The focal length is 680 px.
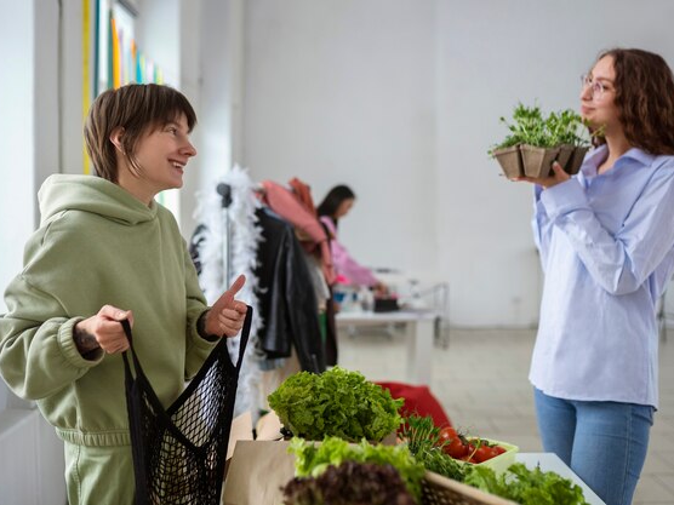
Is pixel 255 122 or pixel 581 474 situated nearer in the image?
pixel 581 474

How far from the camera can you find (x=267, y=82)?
8697mm

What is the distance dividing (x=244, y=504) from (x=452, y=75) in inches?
314

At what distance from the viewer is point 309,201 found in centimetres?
397

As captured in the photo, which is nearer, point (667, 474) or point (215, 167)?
point (667, 474)

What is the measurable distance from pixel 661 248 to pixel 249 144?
7425 millimetres

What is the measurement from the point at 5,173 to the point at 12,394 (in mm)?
647

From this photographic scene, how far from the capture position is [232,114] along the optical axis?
22.5 feet

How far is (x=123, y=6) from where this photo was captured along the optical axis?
397 centimetres

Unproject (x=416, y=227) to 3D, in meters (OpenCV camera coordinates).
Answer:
(1.02, -0.33, 8.79)

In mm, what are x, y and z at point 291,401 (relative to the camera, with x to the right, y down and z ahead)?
(-86, 283, 1299)

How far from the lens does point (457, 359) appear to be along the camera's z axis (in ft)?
22.7

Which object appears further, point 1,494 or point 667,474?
point 667,474

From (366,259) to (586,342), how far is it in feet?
23.1

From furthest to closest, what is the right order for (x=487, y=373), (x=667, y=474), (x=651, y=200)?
(x=487, y=373)
(x=667, y=474)
(x=651, y=200)

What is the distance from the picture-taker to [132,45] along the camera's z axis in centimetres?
384

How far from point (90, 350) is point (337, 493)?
0.50 m

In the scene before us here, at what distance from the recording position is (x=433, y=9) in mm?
8675

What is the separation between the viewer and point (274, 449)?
1.20 m

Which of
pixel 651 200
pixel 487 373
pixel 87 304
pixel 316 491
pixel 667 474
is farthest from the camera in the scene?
pixel 487 373

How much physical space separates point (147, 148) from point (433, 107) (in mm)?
7761

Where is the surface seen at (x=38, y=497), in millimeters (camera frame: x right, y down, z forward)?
(-871, 714, 2006)

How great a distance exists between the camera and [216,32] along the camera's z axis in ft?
21.7
